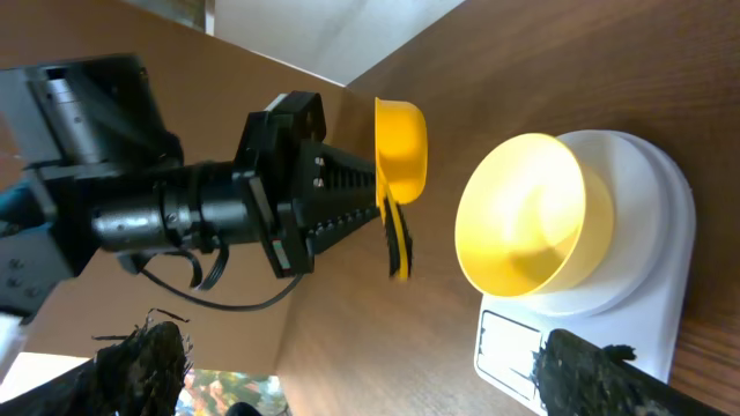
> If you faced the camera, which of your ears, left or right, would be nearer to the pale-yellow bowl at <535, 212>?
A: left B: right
A: left
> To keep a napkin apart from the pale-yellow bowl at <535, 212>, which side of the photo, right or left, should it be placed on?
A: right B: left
B: left
